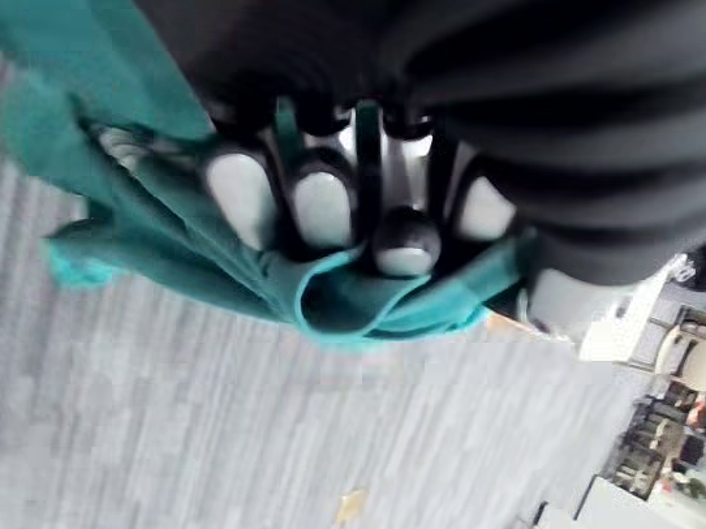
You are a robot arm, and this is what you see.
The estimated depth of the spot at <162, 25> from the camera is 78 millimetres.
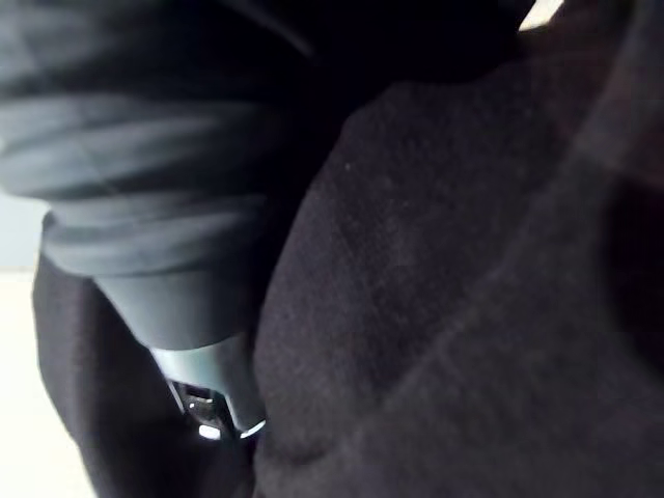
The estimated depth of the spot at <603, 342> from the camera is 67 millimetres.
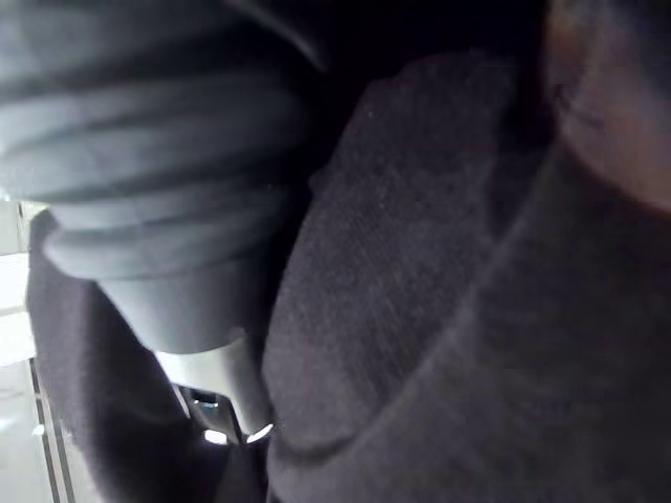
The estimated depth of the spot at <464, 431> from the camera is 87 millimetres.
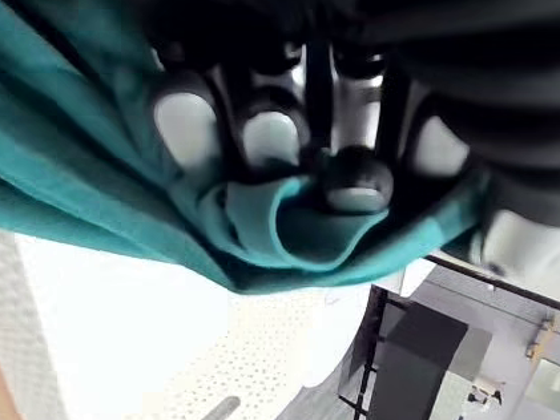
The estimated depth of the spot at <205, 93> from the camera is 78 millimetres.
